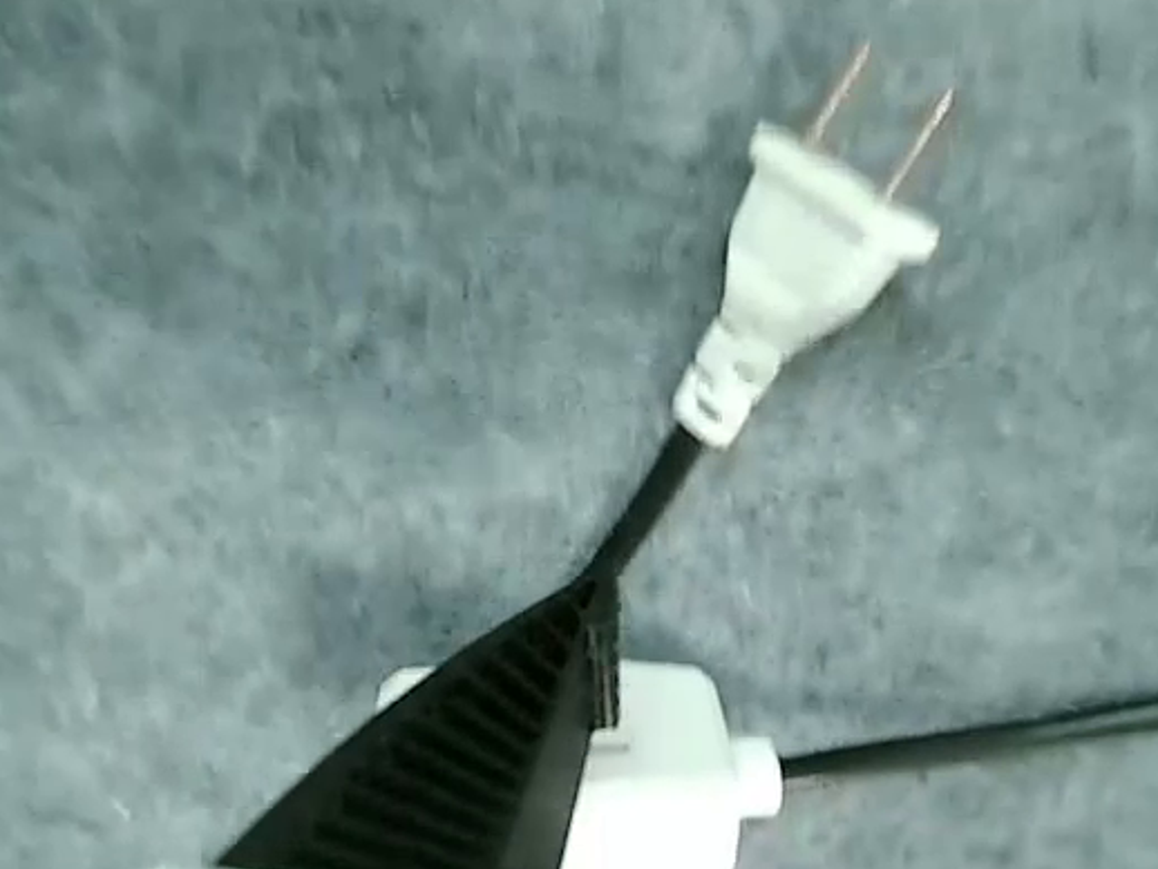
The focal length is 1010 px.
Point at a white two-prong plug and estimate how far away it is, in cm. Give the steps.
Location: (823, 237)
Edge pixels: (732, 230), (890, 277)
Size in the image = √((890 - 732)² + (277 - 230)²) = 165 px
True size ≈ 2.1 cm
Distance from the camera = focal length × true size / size in the image = 1010 × 2.1 / 165 = 12.9 cm
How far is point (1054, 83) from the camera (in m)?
0.126
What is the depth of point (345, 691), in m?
0.156
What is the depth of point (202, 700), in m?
0.158
